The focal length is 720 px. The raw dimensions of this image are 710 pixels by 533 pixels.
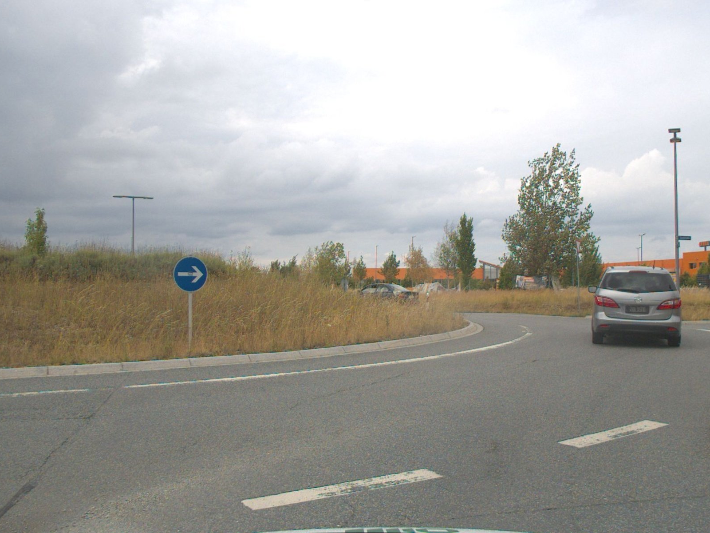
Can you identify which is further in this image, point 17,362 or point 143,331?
point 143,331

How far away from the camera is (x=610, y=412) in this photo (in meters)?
7.32

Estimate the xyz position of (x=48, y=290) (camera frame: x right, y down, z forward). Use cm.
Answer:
(-670, 49, 1576)

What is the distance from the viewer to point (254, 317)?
15.4 meters

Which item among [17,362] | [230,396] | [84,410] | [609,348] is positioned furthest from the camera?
[609,348]

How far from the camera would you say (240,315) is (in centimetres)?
1532

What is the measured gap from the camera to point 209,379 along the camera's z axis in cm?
978

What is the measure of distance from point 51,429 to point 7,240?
1495 cm

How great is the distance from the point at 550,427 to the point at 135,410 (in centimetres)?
422

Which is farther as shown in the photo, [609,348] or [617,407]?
[609,348]

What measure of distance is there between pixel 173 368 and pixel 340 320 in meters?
5.43

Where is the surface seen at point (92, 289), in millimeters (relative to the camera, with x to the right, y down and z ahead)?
(-5844, 493, 16066)

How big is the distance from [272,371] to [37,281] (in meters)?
7.32

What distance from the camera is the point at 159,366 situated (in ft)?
35.1

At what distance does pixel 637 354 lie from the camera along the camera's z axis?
1381cm

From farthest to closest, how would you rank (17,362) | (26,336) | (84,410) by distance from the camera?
(26,336)
(17,362)
(84,410)

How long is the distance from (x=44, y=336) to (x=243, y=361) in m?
4.04

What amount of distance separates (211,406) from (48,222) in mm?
14880

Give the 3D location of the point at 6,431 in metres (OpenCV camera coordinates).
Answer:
(-3.18, 1.43, 6.58)

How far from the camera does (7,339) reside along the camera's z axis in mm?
12472

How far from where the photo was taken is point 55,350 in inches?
479

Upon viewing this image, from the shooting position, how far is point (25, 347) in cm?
1222

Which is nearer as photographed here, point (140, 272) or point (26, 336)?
point (26, 336)
